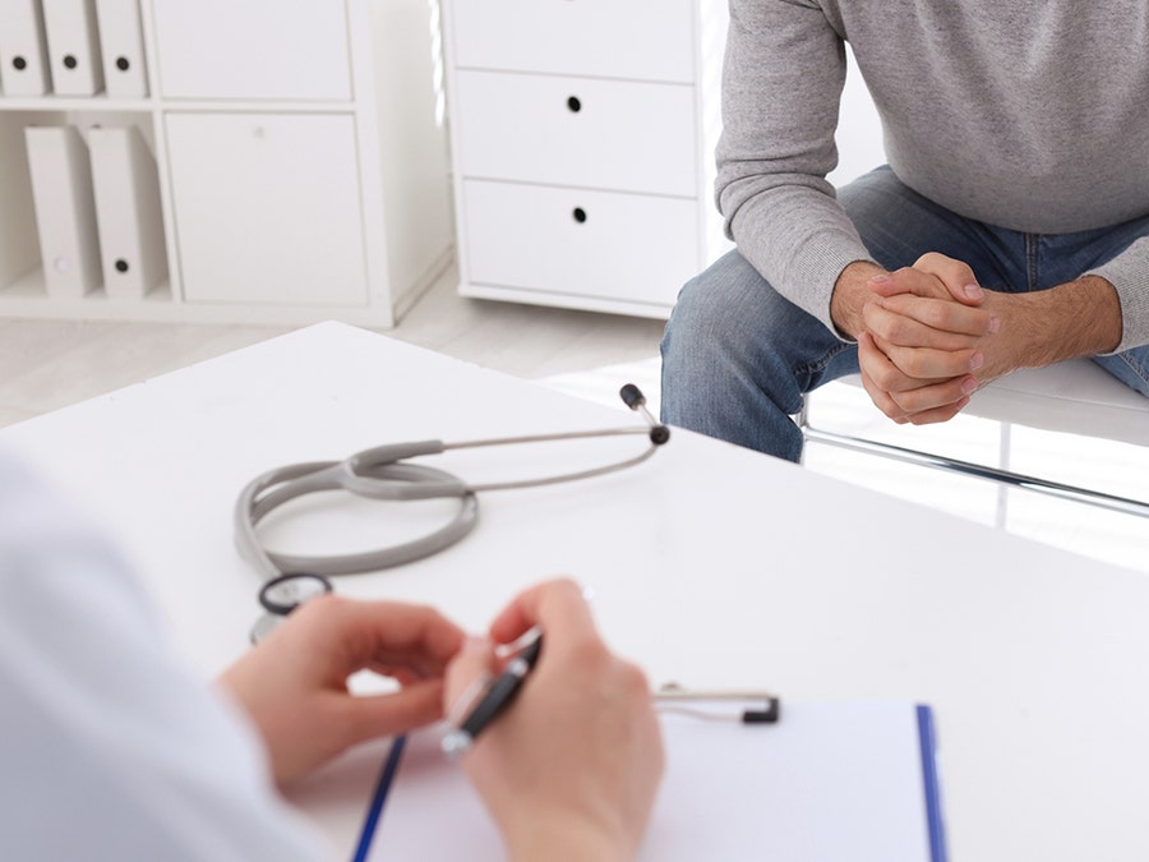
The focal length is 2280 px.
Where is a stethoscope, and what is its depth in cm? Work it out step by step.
Pixel: (388, 485)
Edge pixels: (240, 556), (651, 418)
Apparent size = sqrt((651 - 240)^2 + (556 - 418)^2) = 434 px
True size ≈ 27.4 cm
Distance from the camera = focal length * true size / apparent size = 2280 * 27.4 / 434 = 143.9 cm
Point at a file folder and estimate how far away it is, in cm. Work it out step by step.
Pixel: (128, 212)
Edge pixels: (116, 128), (138, 298)
Apparent size = sqrt((138 - 116)^2 + (298 - 128)^2) = 171 px
True size ≈ 26.3 cm
Distance from the camera = focal length * true size / apparent size = 2280 * 26.3 / 171 = 350.7 cm
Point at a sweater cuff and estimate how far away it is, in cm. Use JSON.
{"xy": [1147, 296], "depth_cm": 192.6}
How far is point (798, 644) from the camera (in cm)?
130.5
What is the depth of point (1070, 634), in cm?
131.0
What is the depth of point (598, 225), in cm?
337.3
